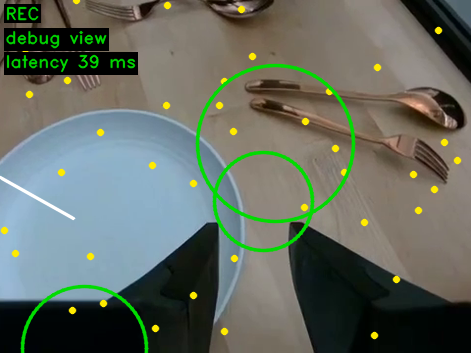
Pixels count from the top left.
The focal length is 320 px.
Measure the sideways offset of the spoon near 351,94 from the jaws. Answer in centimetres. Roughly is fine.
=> right 11 cm
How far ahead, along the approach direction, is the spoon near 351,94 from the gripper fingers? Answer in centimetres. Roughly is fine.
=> ~21 cm
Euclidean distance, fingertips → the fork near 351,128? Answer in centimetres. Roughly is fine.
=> ~20 cm
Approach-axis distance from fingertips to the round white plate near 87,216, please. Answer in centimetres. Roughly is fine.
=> ~12 cm
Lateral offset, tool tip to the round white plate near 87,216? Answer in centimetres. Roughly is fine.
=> left 11 cm
